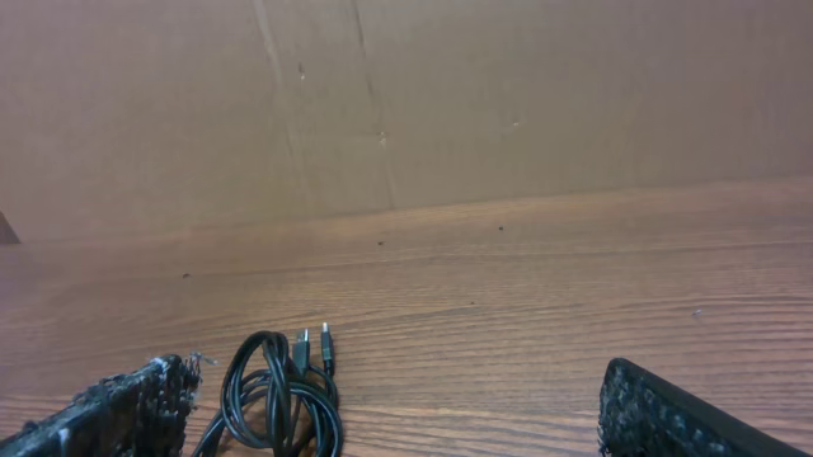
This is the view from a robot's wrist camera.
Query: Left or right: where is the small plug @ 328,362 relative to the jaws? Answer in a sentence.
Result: The small plug @ 328,362 lies to the gripper's left.
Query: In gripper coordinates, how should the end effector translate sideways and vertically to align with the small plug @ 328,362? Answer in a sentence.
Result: The alignment correction needed for the small plug @ 328,362 in the tool frame is 3 inches left and 7 inches down.
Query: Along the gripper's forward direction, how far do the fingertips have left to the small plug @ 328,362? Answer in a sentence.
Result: The remaining forward travel before the fingers are even with the small plug @ 328,362 is 8 inches.
